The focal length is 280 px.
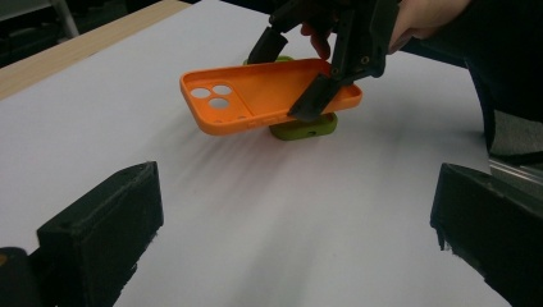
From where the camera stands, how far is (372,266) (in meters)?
0.22

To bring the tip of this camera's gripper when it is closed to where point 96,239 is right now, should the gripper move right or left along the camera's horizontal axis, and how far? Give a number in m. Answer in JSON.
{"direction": "left", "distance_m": 0.046}

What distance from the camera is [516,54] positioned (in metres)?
0.25

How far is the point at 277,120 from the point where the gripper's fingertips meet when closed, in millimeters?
111

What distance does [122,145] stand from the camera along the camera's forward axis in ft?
0.89

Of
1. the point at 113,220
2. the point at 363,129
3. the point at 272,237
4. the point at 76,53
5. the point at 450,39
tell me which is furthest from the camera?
the point at 76,53

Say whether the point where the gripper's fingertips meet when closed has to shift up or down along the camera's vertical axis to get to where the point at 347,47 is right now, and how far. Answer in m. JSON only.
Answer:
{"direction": "up", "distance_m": 0.079}

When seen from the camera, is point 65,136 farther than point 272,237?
Yes

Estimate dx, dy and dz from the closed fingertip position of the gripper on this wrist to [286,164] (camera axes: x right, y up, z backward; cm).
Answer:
(0.5, -0.3, -16.2)

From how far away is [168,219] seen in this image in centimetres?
22.3

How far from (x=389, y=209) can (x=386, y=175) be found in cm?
4.0

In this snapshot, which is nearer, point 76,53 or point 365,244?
point 365,244

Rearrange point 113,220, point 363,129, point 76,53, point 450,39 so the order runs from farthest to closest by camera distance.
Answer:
1. point 76,53
2. point 363,129
3. point 450,39
4. point 113,220

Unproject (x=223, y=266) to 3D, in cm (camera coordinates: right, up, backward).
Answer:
(-3.5, -8.3, -20.3)

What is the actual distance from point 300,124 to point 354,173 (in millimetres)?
75

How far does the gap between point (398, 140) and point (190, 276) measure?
0.26 meters

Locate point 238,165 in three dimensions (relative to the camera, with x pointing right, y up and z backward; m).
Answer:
(-0.032, -0.011, -0.268)

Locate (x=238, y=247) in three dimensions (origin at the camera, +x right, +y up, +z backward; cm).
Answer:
(-2.5, -7.2, -21.4)

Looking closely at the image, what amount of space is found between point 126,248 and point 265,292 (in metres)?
0.15

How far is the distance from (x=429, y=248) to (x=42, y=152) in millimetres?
354

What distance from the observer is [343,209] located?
0.816ft

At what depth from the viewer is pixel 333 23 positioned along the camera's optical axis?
249 mm

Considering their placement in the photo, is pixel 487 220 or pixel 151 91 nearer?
pixel 487 220

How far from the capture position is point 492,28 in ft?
0.78

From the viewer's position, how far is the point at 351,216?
0.24 meters

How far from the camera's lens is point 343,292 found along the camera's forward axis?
0.20 m

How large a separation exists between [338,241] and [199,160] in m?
0.15
